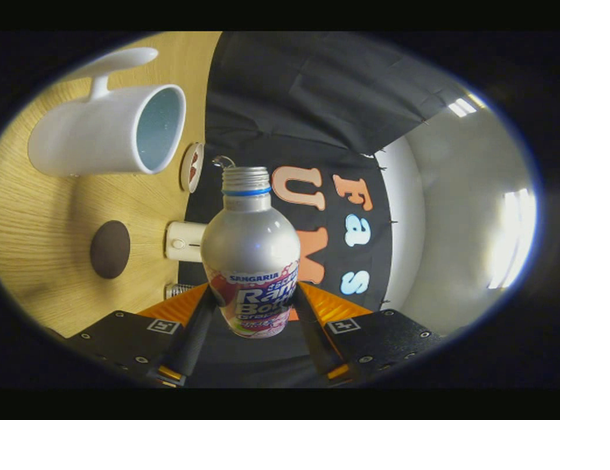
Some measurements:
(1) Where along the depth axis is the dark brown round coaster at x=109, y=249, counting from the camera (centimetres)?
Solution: 18.3
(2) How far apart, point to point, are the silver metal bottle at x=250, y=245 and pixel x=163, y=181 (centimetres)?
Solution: 41.5
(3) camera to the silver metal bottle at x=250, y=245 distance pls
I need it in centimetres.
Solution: 9.5
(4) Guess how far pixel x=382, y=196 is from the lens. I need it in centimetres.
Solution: 117.8
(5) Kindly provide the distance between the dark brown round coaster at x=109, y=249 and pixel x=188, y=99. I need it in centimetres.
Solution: 46.0
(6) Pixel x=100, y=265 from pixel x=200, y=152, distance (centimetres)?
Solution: 60.5
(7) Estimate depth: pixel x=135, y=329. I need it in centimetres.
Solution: 5.0
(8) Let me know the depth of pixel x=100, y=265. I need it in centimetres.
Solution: 15.5
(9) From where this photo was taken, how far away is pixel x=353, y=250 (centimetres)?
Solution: 100.0
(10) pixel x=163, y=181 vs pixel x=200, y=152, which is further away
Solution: pixel x=200, y=152
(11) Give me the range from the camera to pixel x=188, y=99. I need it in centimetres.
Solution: 38.9
